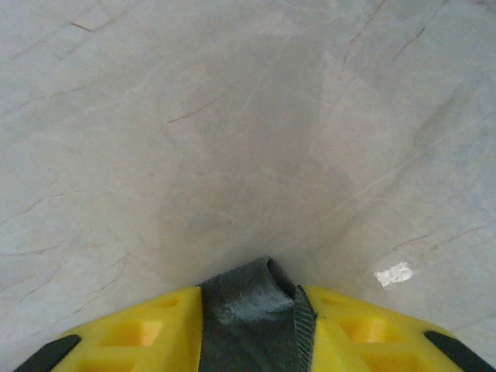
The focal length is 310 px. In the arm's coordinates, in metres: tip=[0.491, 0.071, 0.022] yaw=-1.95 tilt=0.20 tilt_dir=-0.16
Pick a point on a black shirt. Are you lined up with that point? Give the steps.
Black shirt: pixel (248, 310)
Spot straight below the gripper: (249, 301)
Gap right in the picture ~ 0.000 m
Gap up in the picture ~ 0.000 m
Picture right, in the arm's axes = (cos(yaw), sin(yaw)) = (cos(-1.95), sin(-1.95)) = (-0.370, -0.929)
Picture up, in the arm's axes = (-sin(yaw), cos(yaw)) = (0.929, -0.370)
Move = gap right * picture right + gap up * picture up = 0.000 * (-0.370, -0.929) + 0.000 * (0.929, -0.370) = (0.000, 0.000) m
Goal = tip + move = (0.491, 0.071) + (0.000, 0.000) = (0.491, 0.071) m
Length of the move = sqrt(0.000**2 + 0.000**2) = 0.000 m
Lined up (within 0.02 m)? 0.000 < 0.02, so yes
